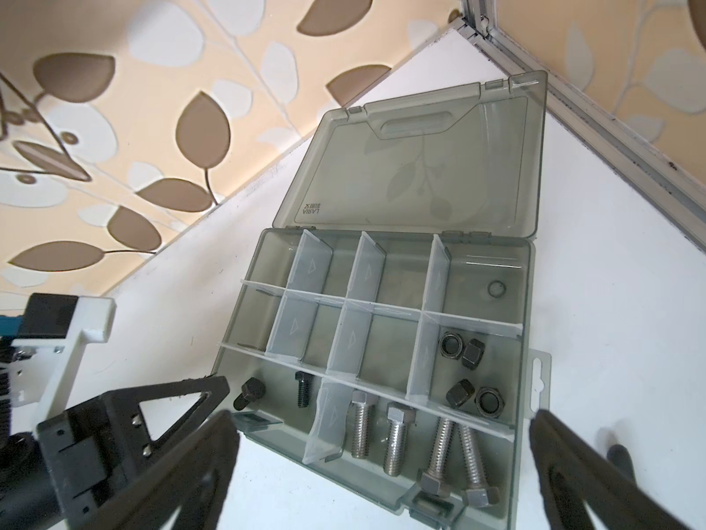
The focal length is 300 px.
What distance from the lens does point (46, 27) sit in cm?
33.7

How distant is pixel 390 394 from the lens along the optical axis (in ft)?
0.757

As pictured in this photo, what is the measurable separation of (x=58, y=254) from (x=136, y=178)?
0.632 feet

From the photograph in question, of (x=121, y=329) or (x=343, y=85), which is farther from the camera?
(x=121, y=329)

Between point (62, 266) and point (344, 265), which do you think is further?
point (62, 266)

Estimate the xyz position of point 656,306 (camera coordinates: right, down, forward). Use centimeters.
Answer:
(22.5, 2.9, 19.8)

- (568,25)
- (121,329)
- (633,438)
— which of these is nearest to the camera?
(633,438)

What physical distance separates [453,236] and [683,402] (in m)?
0.185

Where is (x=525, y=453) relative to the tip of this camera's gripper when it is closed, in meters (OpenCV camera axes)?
(0.120, 0.082, 0.116)

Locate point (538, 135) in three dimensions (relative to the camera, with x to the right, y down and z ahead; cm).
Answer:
(18.1, -11.8, 26.8)

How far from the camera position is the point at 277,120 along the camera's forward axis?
471 mm

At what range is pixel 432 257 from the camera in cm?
23.9

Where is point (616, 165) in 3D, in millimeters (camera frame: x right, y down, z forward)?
(264, -93, 268)

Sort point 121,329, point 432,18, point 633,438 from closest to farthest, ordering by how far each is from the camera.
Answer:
point 633,438, point 432,18, point 121,329

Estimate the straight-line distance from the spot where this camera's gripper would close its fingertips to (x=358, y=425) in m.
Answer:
0.186

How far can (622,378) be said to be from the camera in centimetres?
19.6

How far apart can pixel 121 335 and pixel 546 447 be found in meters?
0.624

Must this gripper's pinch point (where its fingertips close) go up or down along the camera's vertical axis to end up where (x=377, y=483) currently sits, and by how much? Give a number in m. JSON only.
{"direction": "down", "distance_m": 0.110}

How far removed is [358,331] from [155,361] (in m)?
0.343

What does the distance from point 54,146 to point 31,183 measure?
0.067 meters

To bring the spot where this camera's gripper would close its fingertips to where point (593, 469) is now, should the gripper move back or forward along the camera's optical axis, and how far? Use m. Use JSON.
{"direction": "back", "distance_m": 0.030}

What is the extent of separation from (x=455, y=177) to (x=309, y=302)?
20.5 centimetres

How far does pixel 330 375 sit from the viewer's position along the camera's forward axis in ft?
0.830

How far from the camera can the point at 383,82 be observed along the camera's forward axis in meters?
0.435

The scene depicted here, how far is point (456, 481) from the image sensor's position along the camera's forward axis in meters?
0.222

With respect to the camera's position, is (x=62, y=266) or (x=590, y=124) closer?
(x=590, y=124)

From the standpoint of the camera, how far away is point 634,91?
0.858 feet
